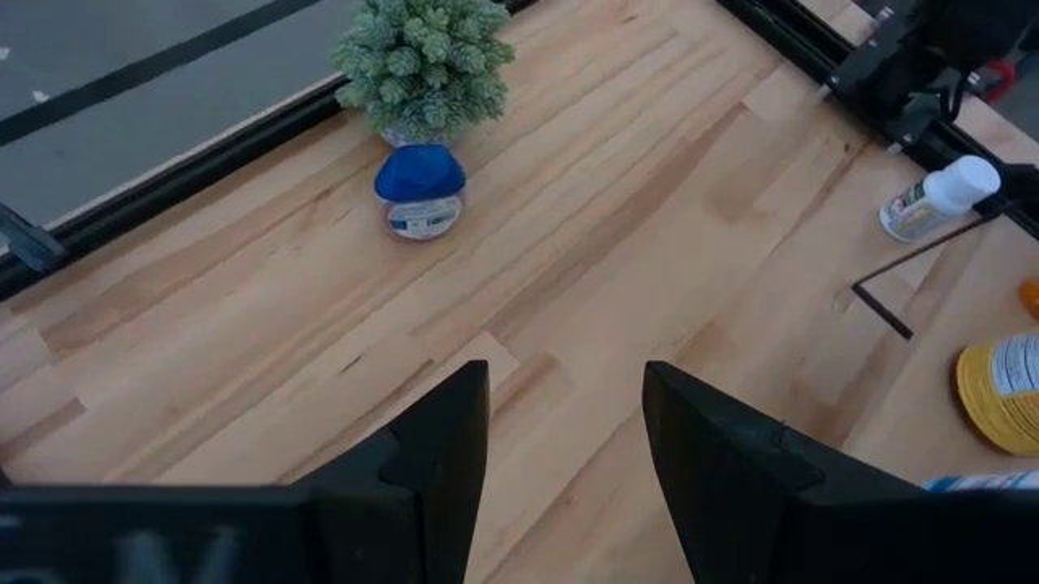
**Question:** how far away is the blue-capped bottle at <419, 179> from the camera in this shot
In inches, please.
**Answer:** 15.4 in

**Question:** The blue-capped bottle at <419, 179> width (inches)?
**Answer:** 2.6 in

